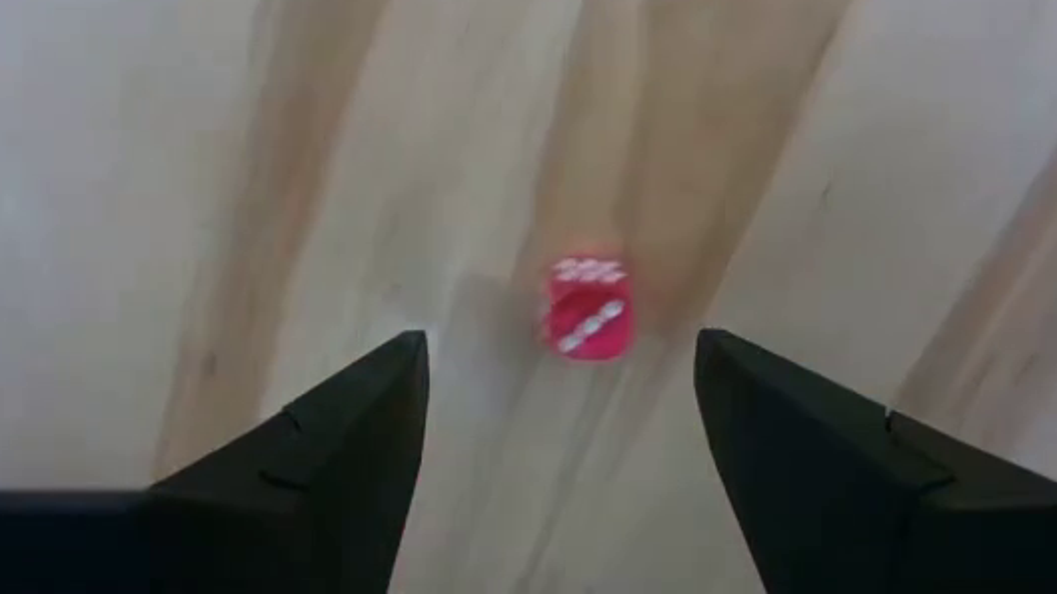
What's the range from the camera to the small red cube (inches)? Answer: The depth is 4.4 inches.
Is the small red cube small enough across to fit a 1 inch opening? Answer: yes
